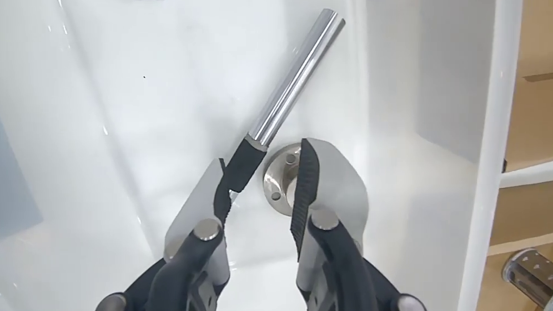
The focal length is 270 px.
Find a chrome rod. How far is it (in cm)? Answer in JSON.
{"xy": [327, 27], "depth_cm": 16.2}
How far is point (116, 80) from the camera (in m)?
0.161
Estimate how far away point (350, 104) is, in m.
0.187
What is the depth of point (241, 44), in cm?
16.4
